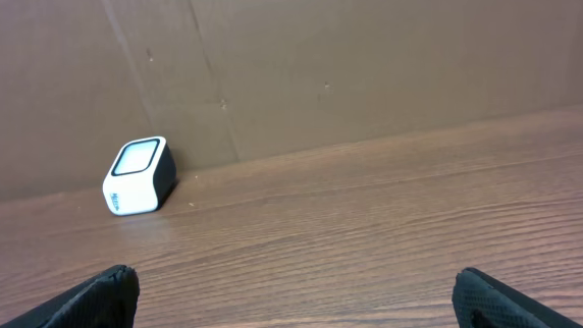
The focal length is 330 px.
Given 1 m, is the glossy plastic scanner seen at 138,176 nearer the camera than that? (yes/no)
yes
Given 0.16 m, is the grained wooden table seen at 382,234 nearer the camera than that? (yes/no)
no
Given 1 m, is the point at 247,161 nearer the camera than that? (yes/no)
yes
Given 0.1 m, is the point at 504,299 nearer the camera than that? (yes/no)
yes
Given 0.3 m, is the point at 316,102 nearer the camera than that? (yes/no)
no
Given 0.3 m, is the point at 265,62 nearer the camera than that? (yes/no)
no
